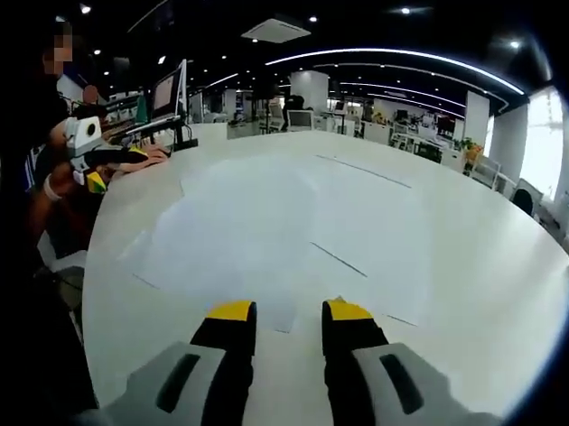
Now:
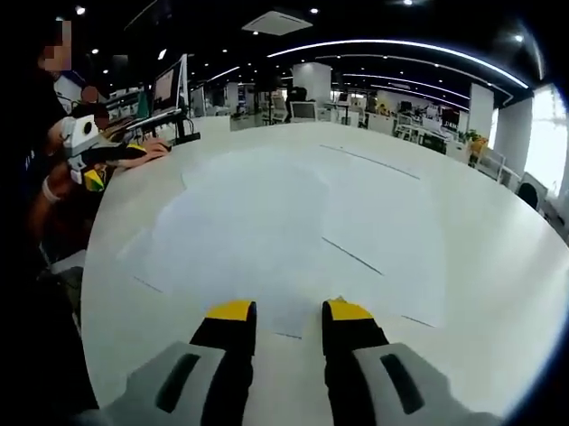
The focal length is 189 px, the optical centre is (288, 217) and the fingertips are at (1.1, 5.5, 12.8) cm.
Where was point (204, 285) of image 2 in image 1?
[202, 286]
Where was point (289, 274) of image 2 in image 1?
[282, 276]
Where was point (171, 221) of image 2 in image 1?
[170, 225]
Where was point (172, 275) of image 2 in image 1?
[171, 276]
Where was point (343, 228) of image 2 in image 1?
[333, 235]
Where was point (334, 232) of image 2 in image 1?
[324, 237]
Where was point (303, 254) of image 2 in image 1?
[295, 259]
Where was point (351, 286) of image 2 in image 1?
[342, 288]
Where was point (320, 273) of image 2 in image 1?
[310, 276]
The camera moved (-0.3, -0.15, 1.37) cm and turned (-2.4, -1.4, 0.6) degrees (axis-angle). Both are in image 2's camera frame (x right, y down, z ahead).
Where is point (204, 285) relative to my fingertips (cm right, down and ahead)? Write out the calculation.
Match in image 1: (202, 286)
Lens distortion: too large to triangulate
Depth by eye ≈ 13.7 cm
Right of the camera ≈ -6.9 cm
Down from the camera ≈ 5.6 cm
Offset = (right, down, depth) - fingertips = (-6.9, 5.6, 13.7) - (1.1, 5.5, 12.8) = (-8.0, 0.1, 0.9) cm
Would the fingertips close on that exact spot? no
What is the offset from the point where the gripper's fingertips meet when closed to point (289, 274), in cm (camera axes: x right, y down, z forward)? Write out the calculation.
Match in image 1: (282, 276)
Lens distortion: small
With the camera's turn undone = (282, 276) rotated by (2.4, 1.4, -0.6) degrees = (287, 267)
Shift in y = 267 - 274 = -7 px, too small to triangulate
Depth by eye ≈ 15.1 cm
Right of the camera ≈ 0.0 cm
Down from the camera ≈ 4.7 cm
Offset = (right, down, depth) - fingertips = (0.0, 4.7, 15.1) - (1.1, 5.5, 12.8) = (-1.1, -0.8, 2.3) cm
Would the fingertips close on that exact spot? no
